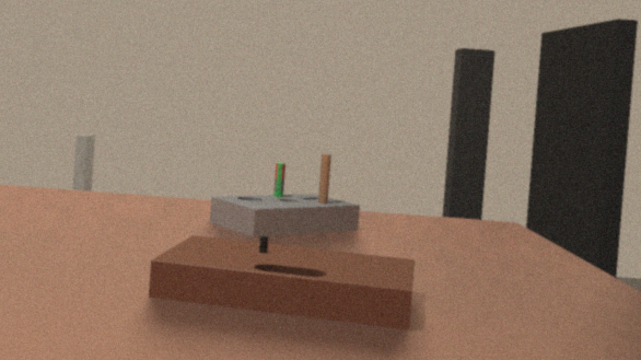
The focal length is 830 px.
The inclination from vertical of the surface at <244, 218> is 0°.
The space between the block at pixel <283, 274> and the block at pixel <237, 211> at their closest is 15.9 centimetres.
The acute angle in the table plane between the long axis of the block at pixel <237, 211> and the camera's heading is 50°.
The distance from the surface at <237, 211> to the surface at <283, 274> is 29.5 centimetres.
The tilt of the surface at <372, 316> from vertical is 0°.
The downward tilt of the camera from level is 6°.
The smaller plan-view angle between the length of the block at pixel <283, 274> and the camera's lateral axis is 7°.
